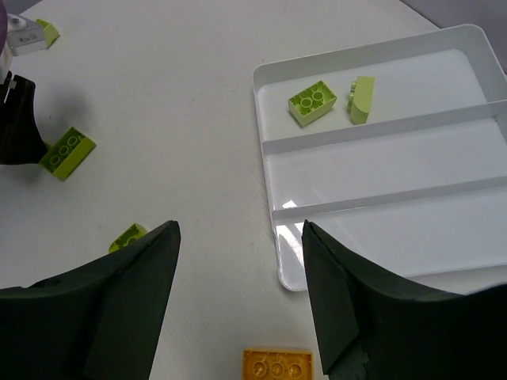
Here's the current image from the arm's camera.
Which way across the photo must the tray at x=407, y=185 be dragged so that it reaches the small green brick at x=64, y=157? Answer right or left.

left

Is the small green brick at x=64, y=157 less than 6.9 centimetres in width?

Yes

